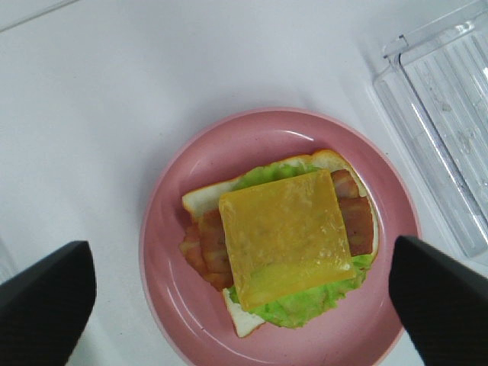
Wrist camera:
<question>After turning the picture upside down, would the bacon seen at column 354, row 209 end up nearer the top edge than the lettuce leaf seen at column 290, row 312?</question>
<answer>No</answer>
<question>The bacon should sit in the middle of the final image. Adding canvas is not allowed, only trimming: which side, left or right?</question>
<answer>Left</answer>
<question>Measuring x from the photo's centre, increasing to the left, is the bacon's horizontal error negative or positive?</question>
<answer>Negative</answer>
